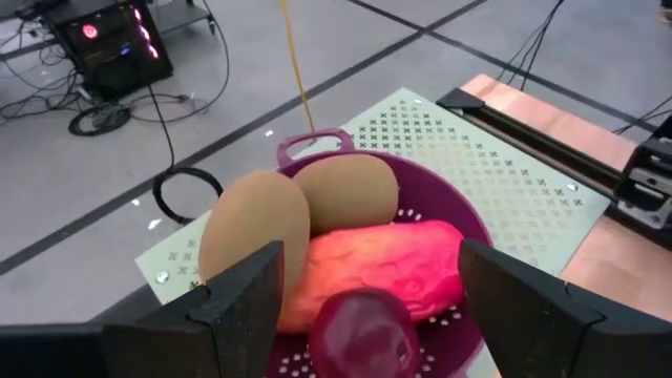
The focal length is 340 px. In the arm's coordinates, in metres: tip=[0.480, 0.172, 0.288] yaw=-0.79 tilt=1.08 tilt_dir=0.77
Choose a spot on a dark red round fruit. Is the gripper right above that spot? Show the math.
Dark red round fruit: pixel (361, 331)
Going straight down, the gripper lands at: (360, 302)
Offset right in the picture: about 0.000 m
Offset up in the picture: about -0.011 m
Picture right, in the arm's axes = (cos(yaw), sin(yaw)) = (cos(-0.79), sin(-0.79)) = (0.704, -0.710)
Picture up, in the arm's axes = (-sin(yaw), cos(yaw)) = (0.710, 0.704)
Move = offset right * picture right + offset up * picture up = 0.000 * (0.704, -0.710) + (-0.011) * (0.710, 0.704) = (-0.008, -0.008) m
Target = tip + move = (0.480, 0.172) + (-0.008, -0.008) = (0.472, 0.164) m
Length of the move = sqrt((-0.008)^2 + (-0.008)^2) = 0.011 m
Lined up (within 0.02 m)? 0.011 < 0.02, so yes
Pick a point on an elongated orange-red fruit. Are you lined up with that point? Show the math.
Elongated orange-red fruit: pixel (394, 261)
Going straight down, the gripper lands at: (360, 302)
Offset right in the picture: about 0.019 m
Offset up in the picture: about 0.030 m
Picture right, in the arm's axes = (cos(yaw), sin(yaw)) = (cos(-0.79), sin(-0.79)) = (0.704, -0.710)
Picture up, in the arm's axes = (-sin(yaw), cos(yaw)) = (0.710, 0.704)
Move = offset right * picture right + offset up * picture up = 0.019 * (0.704, -0.710) + 0.030 * (0.710, 0.704) = (0.035, 0.008) m
Target = tip + move = (0.480, 0.172) + (0.035, 0.008) = (0.515, 0.180) m
Length of the move = sqrt(0.035^2 + 0.008^2) = 0.036 m
Lined up (within 0.02 m)? 0.036 >= 0.02, so no
